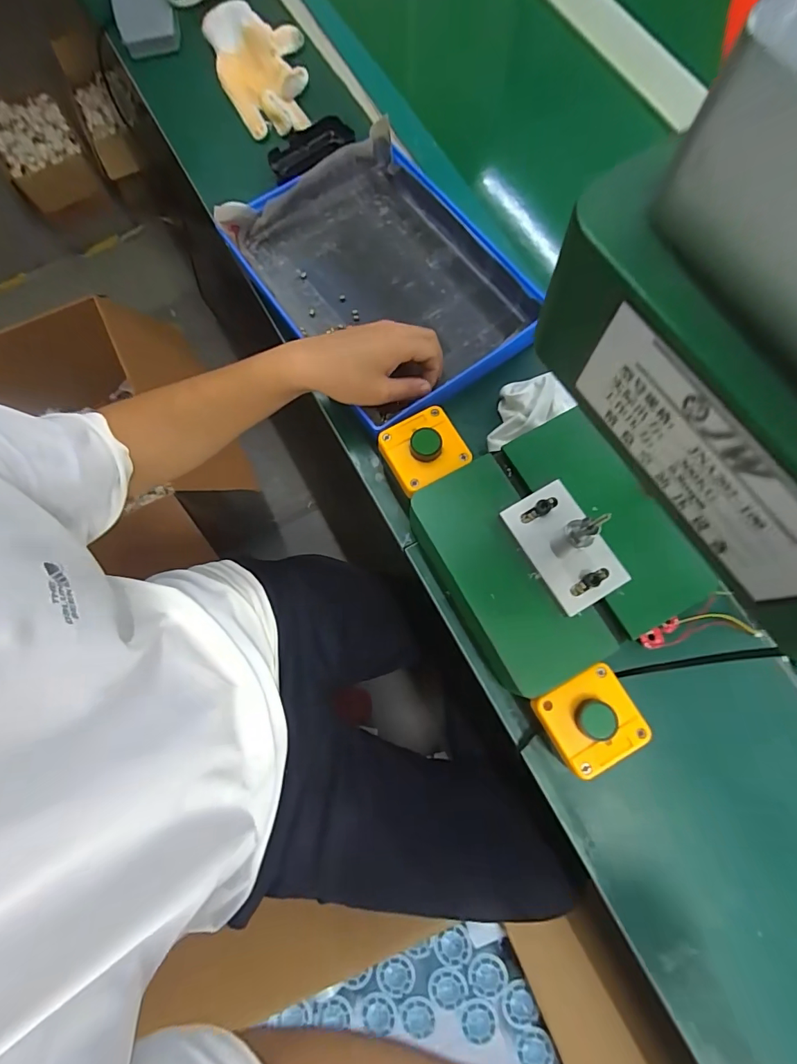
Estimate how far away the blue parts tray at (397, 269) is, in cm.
49.9
